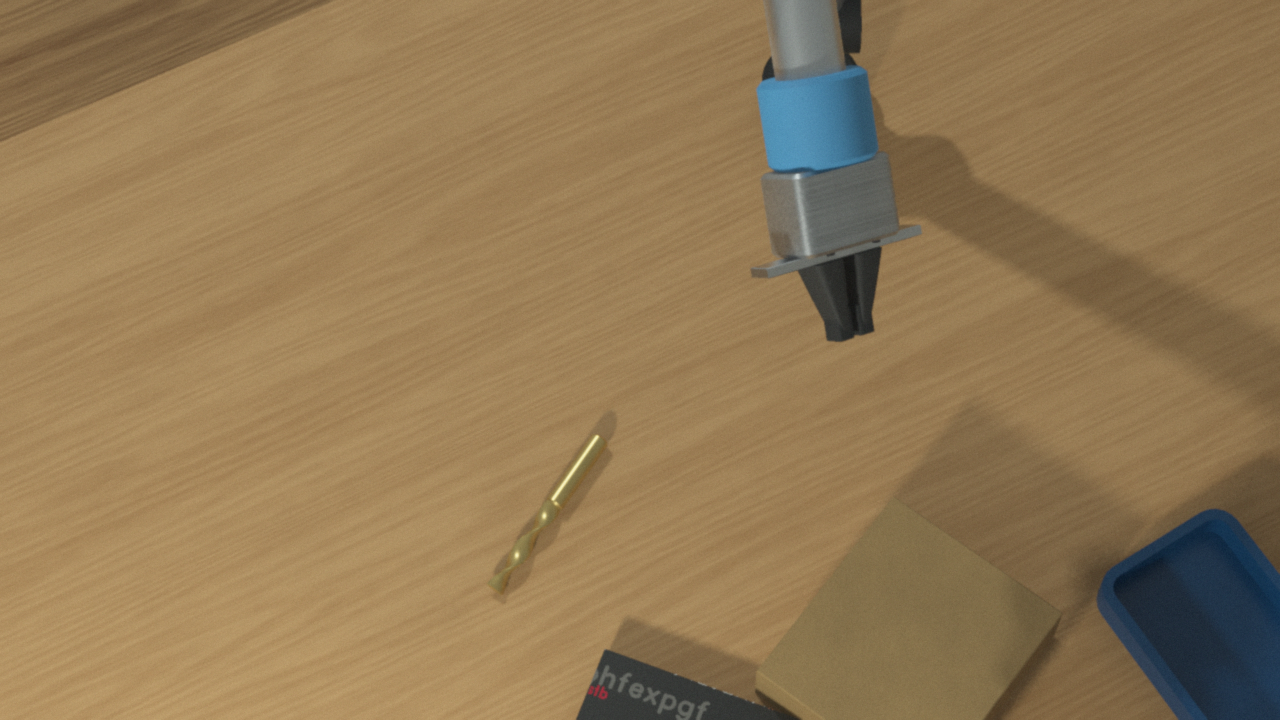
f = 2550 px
The point at (758,218) sits 1.7 m from the camera.
The real-world distance between the point at (114,685) and the point at (758,218) is approximately 0.5 m.
Along the camera's viewing axis, the point at (1053,155) is 1.8 m out.
The distance of the point at (946,564) from the point at (384,21) is about 0.6 m.
The distance from the camera to the point at (62,26) comes out to 2.6 m.
The estimated distance from the point at (1071,33) to the point at (62,26) is 1.2 m.
The point at (114,685) has a depth from the camera of 1.6 m.
